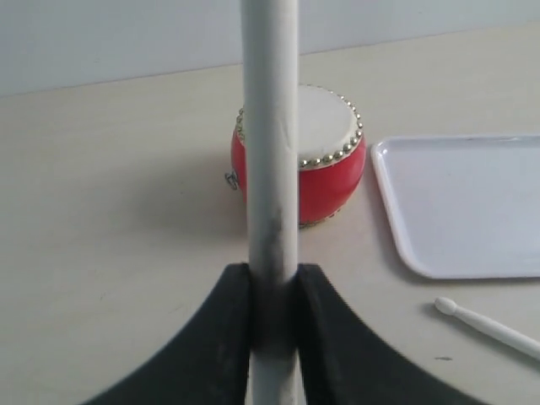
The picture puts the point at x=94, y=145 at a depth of 538 millimetres.
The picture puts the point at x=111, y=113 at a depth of 581 millimetres.
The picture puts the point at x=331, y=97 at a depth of 422 millimetres.
